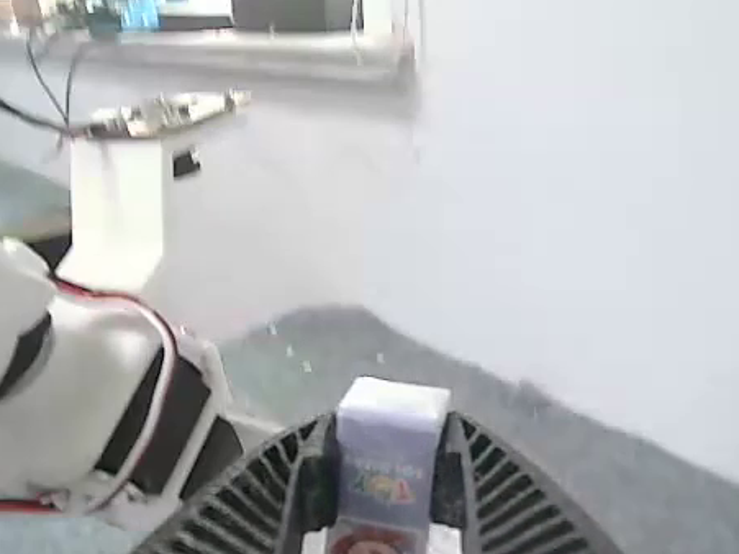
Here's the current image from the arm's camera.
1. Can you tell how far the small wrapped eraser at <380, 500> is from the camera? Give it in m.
0.120 m.
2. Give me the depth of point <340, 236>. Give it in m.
0.742 m.
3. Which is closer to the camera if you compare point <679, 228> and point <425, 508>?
Point <425, 508>.
